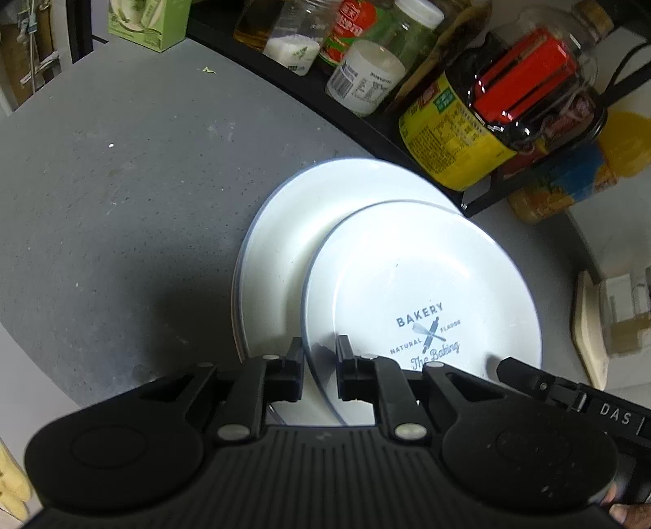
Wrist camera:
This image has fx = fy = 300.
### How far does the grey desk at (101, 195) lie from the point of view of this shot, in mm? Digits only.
163

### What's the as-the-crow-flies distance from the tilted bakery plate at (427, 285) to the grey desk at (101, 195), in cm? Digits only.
23.0

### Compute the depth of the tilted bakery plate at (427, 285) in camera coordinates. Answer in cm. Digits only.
19.2

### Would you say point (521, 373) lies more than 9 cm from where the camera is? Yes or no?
Yes.

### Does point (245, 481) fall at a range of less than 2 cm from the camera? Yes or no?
No.

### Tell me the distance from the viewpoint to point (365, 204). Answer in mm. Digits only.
191

